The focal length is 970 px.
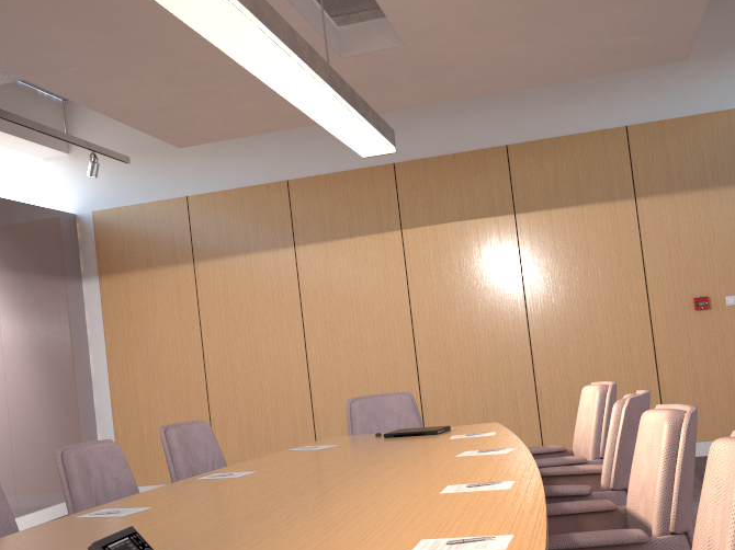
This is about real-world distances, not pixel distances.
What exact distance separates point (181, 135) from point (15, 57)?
226 cm

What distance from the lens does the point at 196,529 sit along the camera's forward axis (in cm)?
296

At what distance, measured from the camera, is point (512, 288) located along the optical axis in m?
9.16

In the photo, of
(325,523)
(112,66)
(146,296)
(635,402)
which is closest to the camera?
(325,523)

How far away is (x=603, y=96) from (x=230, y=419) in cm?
474

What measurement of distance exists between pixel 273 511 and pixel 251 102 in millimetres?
4279

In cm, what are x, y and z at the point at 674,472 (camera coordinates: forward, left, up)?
(296, -93, -60)

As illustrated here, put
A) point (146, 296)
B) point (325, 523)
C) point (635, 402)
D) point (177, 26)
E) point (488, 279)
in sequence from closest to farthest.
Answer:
point (325, 523) → point (635, 402) → point (177, 26) → point (488, 279) → point (146, 296)

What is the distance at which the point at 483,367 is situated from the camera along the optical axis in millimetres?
9183

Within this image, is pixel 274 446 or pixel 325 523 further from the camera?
pixel 274 446

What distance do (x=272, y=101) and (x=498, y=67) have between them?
5.24ft

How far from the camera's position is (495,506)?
282cm

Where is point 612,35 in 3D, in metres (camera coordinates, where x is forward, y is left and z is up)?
(6.38, -1.57, 1.54)

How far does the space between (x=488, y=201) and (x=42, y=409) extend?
15.3 ft

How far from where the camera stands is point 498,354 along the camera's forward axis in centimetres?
915

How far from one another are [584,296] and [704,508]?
22.2 feet

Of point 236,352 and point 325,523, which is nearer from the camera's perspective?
point 325,523

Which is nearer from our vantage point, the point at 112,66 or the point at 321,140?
the point at 112,66

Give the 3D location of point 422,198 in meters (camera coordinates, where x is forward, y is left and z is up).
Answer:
(9.39, -0.53, 0.73)

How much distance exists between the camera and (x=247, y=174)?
9.81m

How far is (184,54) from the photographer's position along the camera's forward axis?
572 centimetres

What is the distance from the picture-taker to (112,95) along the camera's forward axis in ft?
20.9

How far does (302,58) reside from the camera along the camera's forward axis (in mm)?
3924
